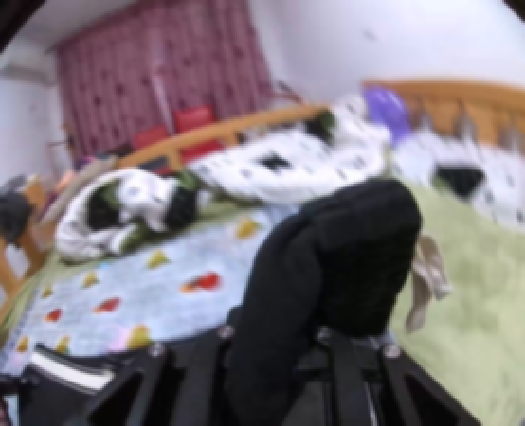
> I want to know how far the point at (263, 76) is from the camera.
Looking through the camera, the point at (263, 76) is about 85.3 inches away.
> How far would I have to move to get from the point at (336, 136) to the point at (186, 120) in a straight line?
The real-world distance between the point at (336, 136) and the point at (186, 120) is approximately 64.1 inches.
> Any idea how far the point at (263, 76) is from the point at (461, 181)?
The point at (263, 76) and the point at (461, 181) sit about 89.6 inches from each other.
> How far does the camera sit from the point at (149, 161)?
The camera is separated from the point at (149, 161) by 36.8 inches.
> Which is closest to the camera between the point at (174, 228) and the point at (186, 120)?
The nearer to the camera, of the point at (174, 228) and the point at (186, 120), is the point at (174, 228).
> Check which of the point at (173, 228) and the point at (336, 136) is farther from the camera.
Measured from the camera, the farther of the point at (173, 228) and the point at (336, 136) is the point at (336, 136).
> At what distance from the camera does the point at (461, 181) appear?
The point at (461, 181) lies at roughly 18.6 inches from the camera.
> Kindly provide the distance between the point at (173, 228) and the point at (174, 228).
The point at (173, 228) and the point at (174, 228) sit about 0.4 inches from each other.
